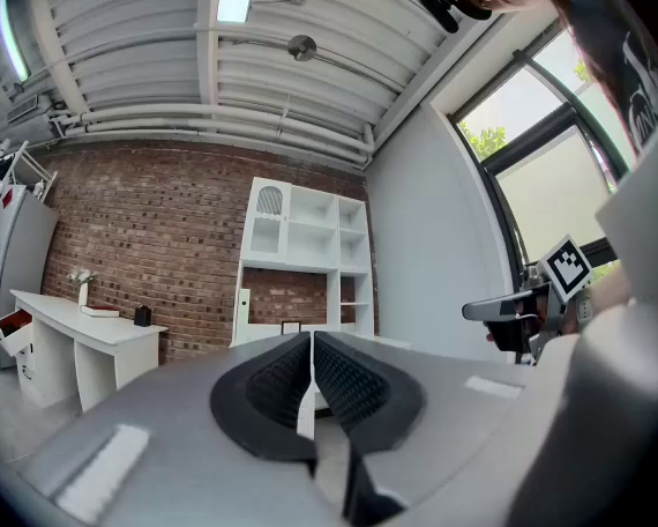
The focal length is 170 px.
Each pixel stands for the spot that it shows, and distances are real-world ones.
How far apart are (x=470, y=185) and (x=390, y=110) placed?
1302mm

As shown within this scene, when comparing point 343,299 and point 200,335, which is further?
point 343,299

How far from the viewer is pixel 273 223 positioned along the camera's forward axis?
1161mm

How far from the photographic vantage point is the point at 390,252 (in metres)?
1.728

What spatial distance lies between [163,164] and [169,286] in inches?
47.59

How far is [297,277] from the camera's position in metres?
1.483

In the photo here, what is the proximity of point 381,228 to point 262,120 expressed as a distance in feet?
5.309

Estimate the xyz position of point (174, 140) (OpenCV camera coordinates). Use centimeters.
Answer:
(-163.4, -129.7, 117.9)

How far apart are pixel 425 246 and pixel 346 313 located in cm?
89.1

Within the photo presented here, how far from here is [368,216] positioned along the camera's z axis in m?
2.027

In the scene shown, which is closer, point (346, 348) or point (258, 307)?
point (346, 348)

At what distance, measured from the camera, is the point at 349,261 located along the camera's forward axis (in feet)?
5.333

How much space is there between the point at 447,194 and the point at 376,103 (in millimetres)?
1293

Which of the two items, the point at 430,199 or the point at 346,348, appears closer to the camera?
the point at 346,348

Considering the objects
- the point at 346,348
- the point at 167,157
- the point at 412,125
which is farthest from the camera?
the point at 412,125

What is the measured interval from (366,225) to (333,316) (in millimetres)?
832

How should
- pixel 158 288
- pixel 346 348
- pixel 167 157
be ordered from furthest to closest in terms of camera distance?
pixel 167 157, pixel 158 288, pixel 346 348

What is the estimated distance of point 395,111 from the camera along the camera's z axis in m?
1.463

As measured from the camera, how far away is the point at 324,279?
1.593 meters

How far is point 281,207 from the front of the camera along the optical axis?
1211 millimetres

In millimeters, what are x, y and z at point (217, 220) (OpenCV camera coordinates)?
(-946, -360, 1281)

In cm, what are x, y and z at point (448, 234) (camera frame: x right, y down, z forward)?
(93.4, -21.4, 121.6)

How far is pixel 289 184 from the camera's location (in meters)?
1.277
